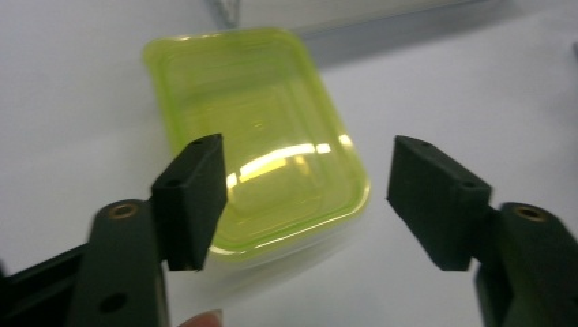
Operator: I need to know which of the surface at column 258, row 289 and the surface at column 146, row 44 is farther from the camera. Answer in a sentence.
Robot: It would be the surface at column 146, row 44.
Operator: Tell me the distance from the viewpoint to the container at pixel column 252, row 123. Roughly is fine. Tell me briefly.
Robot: Approximately 9 inches.
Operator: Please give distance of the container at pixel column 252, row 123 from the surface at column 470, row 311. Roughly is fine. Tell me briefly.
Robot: Estimated: 9 inches.
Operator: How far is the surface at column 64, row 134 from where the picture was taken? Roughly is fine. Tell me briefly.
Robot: Approximately 8 inches.
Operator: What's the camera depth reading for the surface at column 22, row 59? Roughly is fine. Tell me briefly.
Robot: Estimated at 9 inches.
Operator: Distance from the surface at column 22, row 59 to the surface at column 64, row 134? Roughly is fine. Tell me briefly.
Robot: Just about 3 inches.
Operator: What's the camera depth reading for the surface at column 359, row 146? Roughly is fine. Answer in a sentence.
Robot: That's 10 inches.
